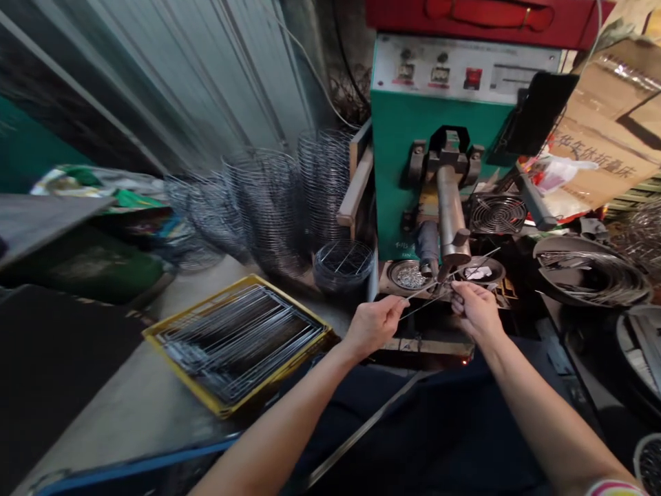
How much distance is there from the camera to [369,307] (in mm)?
312

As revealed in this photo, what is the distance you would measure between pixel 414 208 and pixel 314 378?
569 mm

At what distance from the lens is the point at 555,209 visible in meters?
0.57

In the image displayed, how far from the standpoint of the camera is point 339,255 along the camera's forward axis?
2.833 feet

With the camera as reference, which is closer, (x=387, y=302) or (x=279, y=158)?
(x=387, y=302)

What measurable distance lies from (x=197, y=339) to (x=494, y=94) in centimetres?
132.0

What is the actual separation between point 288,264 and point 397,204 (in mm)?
696

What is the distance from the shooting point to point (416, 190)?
57.9 centimetres

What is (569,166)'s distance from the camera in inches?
15.39

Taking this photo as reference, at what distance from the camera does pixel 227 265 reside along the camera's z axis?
1409 millimetres

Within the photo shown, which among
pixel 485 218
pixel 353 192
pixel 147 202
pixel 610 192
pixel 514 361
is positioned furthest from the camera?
pixel 147 202

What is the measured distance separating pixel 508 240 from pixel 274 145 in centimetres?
132.2

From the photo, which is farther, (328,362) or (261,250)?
(261,250)

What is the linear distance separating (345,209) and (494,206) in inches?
15.97

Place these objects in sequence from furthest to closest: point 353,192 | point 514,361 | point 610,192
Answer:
point 610,192 > point 353,192 > point 514,361

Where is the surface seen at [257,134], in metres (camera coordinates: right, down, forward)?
(-0.336, -0.747, 1.272)

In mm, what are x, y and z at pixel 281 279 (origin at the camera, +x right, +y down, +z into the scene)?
(-236, 218, 1313)

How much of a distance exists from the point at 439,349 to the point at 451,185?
2.585 ft

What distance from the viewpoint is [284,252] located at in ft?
3.59

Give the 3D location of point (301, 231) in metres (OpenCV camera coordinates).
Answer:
(-0.116, -0.099, 1.053)

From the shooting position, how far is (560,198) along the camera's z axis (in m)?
0.59

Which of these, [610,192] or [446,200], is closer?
[446,200]

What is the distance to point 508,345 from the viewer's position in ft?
0.82
